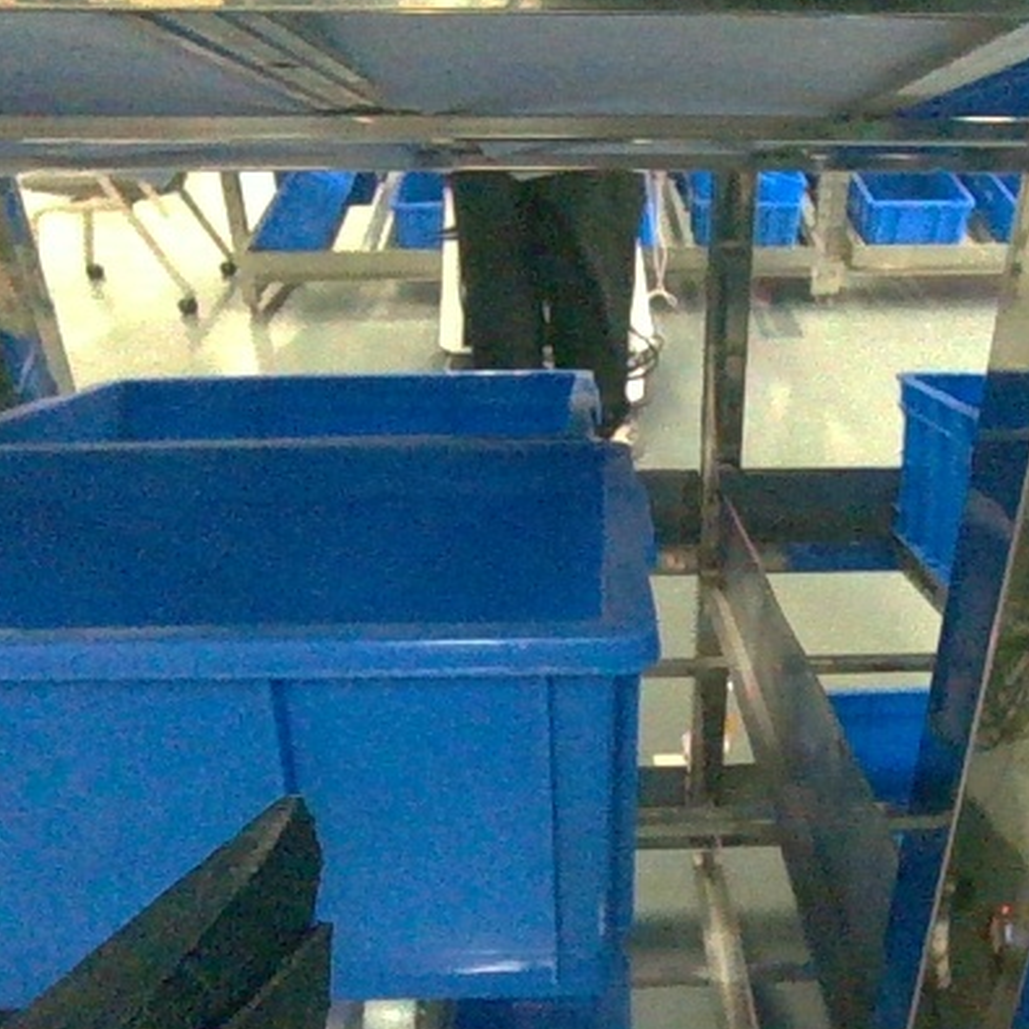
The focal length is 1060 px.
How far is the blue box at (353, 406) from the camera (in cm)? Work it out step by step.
Actual span ~ 48.1 cm
Edges: (8, 412), (597, 403)
Span in the image = sqrt((597 - 8)**2 + (412 - 403)**2) = 589 px
Distance from the camera = focal length * actual span / span in the image = 1060 * 48.1 / 589 = 86.6 cm
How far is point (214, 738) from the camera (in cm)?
38.7
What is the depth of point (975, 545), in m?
0.29
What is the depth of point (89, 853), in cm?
40.7
